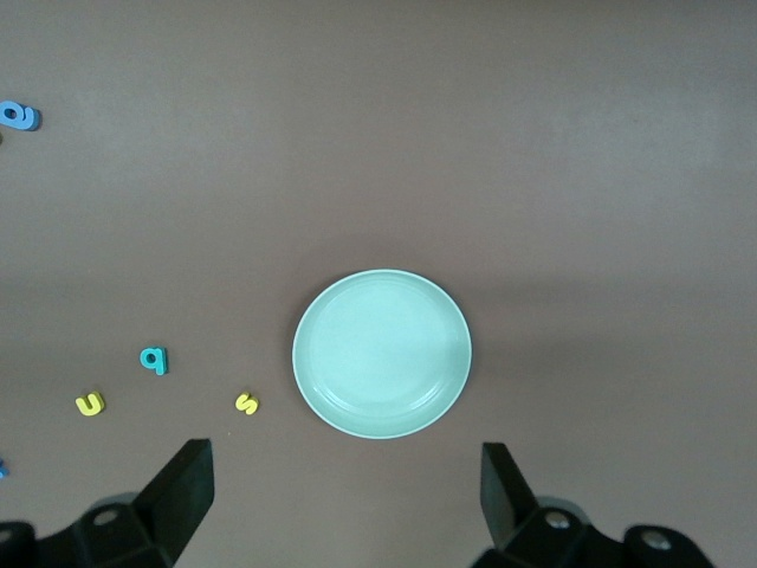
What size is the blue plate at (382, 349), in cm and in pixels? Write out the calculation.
Physical size ≈ 19.9 cm
Edges: (292, 354), (471, 354)
Size in pixels = 471 − 292 = 179 px
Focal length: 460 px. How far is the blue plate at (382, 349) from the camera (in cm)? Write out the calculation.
Depth = focal length × physical size / size in pixels = 460 × 19.9 / 179 = 51.1 cm
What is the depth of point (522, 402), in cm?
55.7
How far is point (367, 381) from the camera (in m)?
0.536
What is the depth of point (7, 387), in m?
0.511
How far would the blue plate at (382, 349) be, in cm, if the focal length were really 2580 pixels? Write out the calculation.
Depth = focal length × physical size / size in pixels = 2580 × 19.9 / 179 = 286.8 cm
